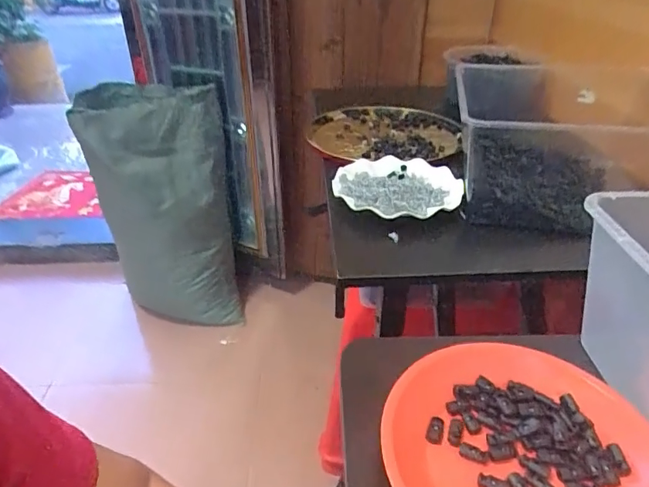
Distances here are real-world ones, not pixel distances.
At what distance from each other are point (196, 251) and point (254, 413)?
1.764 feet

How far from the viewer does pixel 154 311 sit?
154.9 cm

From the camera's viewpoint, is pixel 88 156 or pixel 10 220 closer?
pixel 88 156

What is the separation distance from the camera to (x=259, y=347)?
1488mm

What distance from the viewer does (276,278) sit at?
1711 millimetres

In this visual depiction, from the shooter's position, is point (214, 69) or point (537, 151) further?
point (214, 69)

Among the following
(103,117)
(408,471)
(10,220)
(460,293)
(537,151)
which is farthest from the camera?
(10,220)

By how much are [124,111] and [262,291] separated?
765 millimetres

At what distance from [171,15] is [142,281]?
2.532ft

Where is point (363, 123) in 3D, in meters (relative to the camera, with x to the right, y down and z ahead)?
(0.081, -0.249, 0.986)

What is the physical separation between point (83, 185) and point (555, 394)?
2523 millimetres

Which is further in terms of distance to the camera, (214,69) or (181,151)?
(181,151)

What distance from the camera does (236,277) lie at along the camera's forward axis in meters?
1.703

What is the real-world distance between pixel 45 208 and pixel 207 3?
1537 mm

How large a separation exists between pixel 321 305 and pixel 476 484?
1.367 meters

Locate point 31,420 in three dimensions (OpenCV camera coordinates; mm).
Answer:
(-154, 93, 251)

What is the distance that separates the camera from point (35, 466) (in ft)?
0.804

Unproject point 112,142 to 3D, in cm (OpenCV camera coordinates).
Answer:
(-56.0, -26.6, 125.6)

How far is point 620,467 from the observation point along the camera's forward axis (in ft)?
1.120

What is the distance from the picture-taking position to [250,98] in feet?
4.361

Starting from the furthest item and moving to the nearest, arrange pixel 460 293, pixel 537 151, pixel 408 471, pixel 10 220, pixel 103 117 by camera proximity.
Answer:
pixel 10 220, pixel 103 117, pixel 537 151, pixel 460 293, pixel 408 471

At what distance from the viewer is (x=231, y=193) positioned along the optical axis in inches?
61.90

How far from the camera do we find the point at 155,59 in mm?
1382
